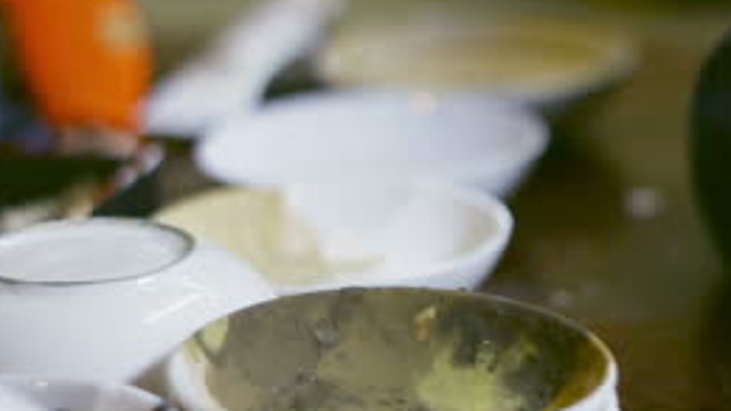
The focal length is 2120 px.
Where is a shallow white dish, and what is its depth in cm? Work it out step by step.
Location: (400, 322)
Endpoints: (170, 378), (614, 378)
Span in the image = 614 - 170 = 444 px
True span ≈ 9.3 cm
Depth = focal length * true span / span in the image = 2120 * 9.3 / 444 = 44.4 cm
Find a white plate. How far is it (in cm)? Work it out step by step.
Location: (352, 232)
Endpoints: (156, 218), (507, 237)
Span in the image = sqrt((507 - 156)^2 + (237 - 218)^2) = 352 px
True span ≈ 9.9 cm
Depth = focal length * true span / span in the image = 2120 * 9.9 / 352 = 59.6 cm
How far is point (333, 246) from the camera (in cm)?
59.3
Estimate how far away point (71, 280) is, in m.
0.47
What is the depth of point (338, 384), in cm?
45.9
